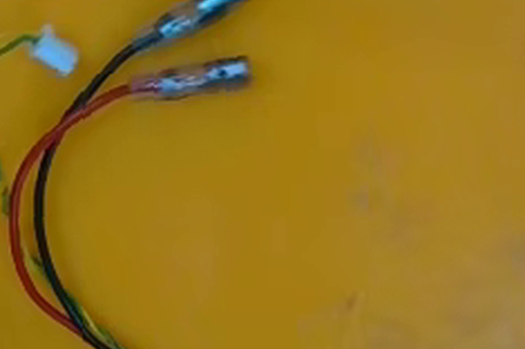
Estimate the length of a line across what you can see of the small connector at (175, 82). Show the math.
True size ≈ 2.2 cm
Edges: (133, 89), (248, 71)
Size in the image = √((248 - 133)² + (89 - 71)²) = 116 px
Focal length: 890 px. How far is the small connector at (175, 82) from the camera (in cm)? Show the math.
Distance = focal length · true size / size in the image = 890 · 2.2 / 116 = 16.9 cm
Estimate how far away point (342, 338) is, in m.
0.188
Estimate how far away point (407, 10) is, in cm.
16.0
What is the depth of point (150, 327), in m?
0.191
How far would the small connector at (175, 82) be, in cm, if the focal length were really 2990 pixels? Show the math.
Distance = focal length · true size / size in the image = 2990 · 2.2 / 116 = 56.7 cm
